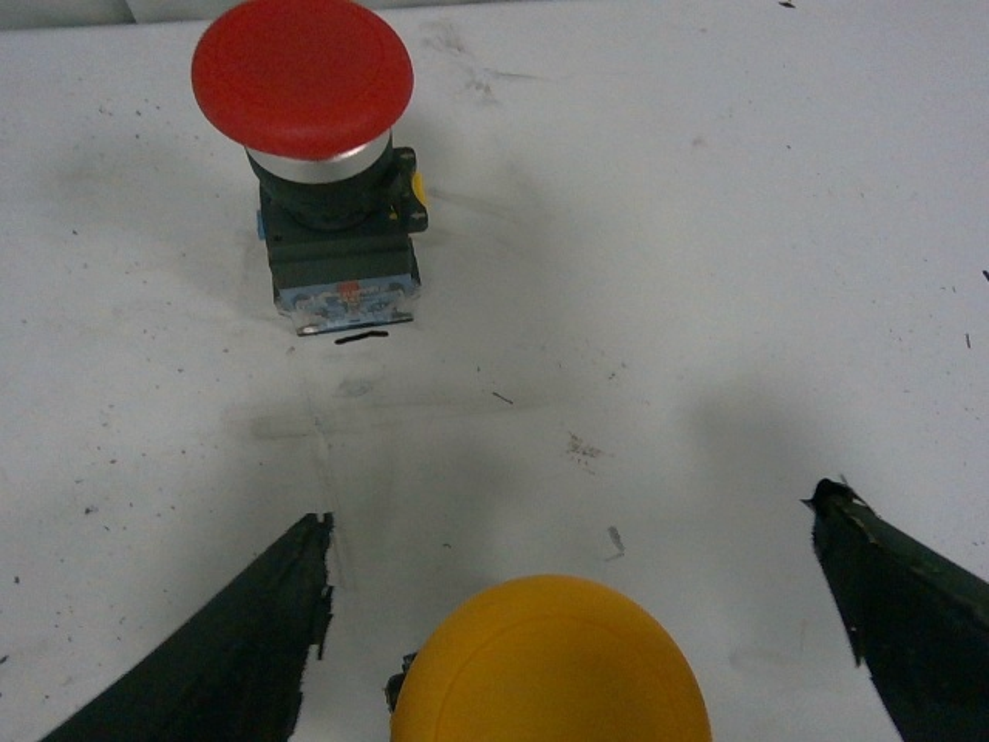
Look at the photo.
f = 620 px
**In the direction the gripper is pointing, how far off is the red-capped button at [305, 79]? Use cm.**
4.6

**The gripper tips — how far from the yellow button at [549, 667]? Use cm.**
3.1

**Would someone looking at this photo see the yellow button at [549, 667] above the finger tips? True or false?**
false

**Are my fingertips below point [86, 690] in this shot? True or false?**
false

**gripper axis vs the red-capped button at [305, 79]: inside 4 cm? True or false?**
false

